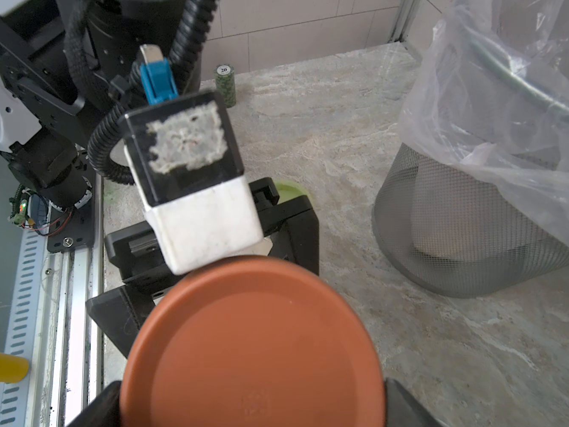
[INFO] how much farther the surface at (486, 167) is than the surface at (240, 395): 168mm.
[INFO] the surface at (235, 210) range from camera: 84mm.
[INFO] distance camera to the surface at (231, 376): 82mm.
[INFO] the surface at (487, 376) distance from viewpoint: 394mm.
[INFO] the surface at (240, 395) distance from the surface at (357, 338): 39mm.
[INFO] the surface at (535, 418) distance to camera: 375mm.
